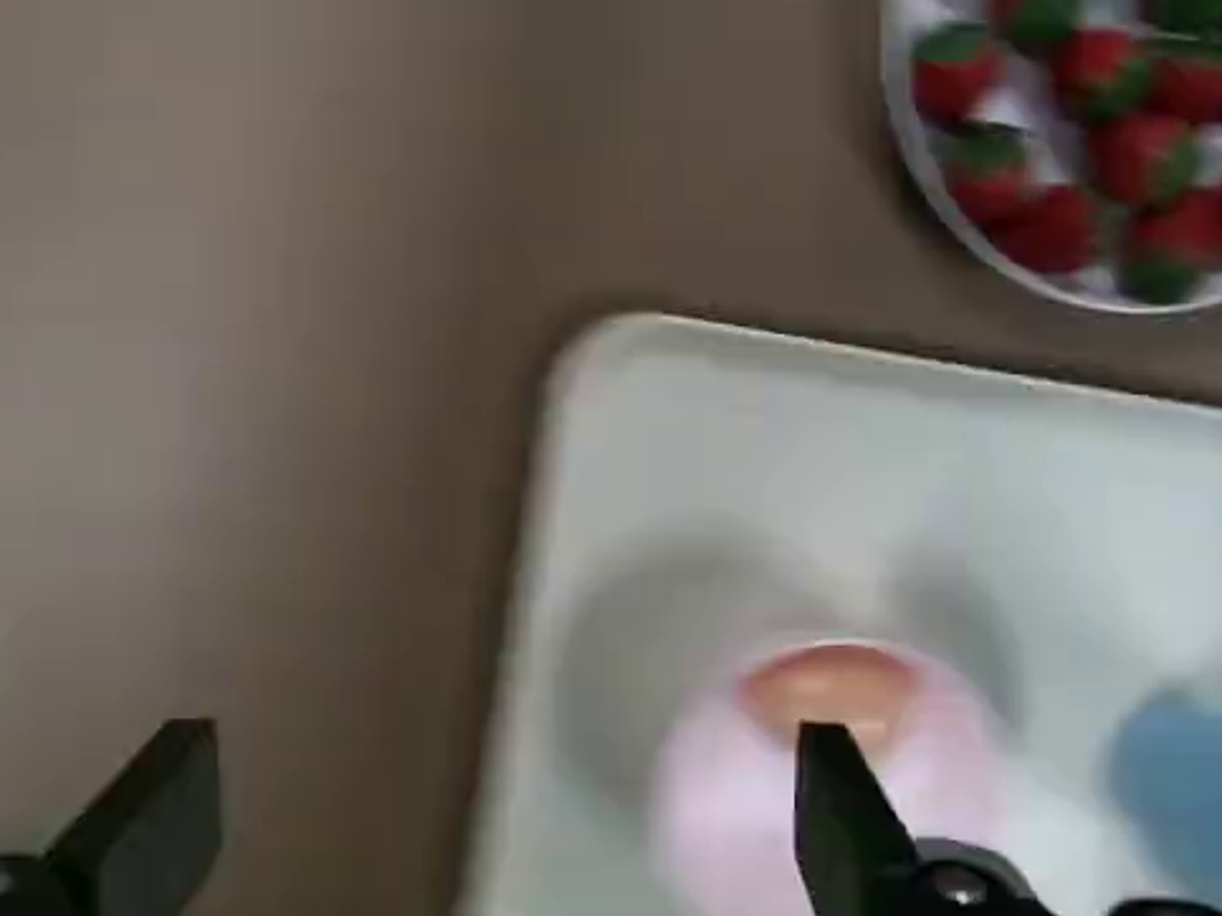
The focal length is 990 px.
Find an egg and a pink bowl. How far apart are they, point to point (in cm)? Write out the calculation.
Egg: pixel (836, 689), depth ≈ 35.3 cm
Pink bowl: pixel (765, 808), depth ≈ 36.0 cm
Difference across the image ≈ 5.2 cm
Depth difference = 36.0 − 35.3 = 0.7 cm
Straight-line distance = √(difference across the image² + depth difference²) = √(5.2² + 0.7²) = 5.2 cm
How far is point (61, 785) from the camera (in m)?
0.35
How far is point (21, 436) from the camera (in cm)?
33.6
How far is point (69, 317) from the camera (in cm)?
33.3
